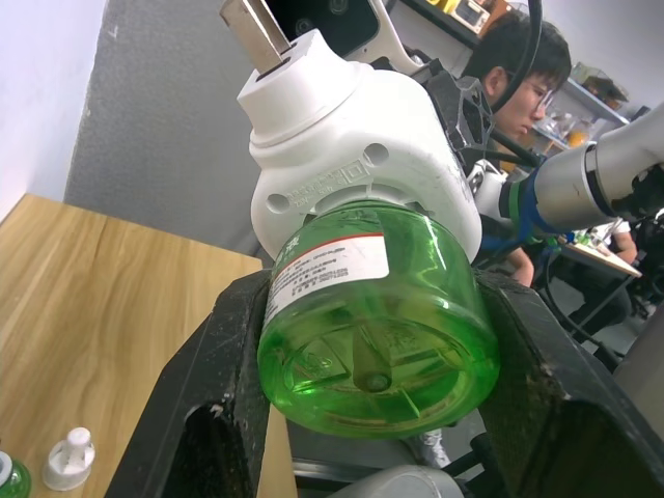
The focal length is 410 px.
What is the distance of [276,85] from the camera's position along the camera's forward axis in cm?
8.7

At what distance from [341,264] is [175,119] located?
702mm

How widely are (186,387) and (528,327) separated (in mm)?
54

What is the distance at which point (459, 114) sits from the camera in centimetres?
12.5

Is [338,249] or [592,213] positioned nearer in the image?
[338,249]

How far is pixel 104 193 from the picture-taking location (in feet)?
2.35

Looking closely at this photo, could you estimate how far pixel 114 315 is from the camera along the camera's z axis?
1.271ft

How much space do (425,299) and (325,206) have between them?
0.04 meters

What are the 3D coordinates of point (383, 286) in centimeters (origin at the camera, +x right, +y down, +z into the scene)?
(0.8, 0.6, 6.4)

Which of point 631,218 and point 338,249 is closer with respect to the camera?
point 338,249

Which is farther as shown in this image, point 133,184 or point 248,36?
point 133,184

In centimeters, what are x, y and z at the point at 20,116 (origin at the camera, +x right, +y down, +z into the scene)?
(-30.8, -12.7, 39.8)

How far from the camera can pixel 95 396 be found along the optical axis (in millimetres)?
316

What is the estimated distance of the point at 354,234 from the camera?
73 millimetres

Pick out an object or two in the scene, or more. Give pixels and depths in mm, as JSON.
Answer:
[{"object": "green liquid bottle", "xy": [379, 316], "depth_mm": 64}]

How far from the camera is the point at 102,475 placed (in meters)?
0.27

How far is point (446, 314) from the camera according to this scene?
0.06m

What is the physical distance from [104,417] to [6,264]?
18.7 centimetres
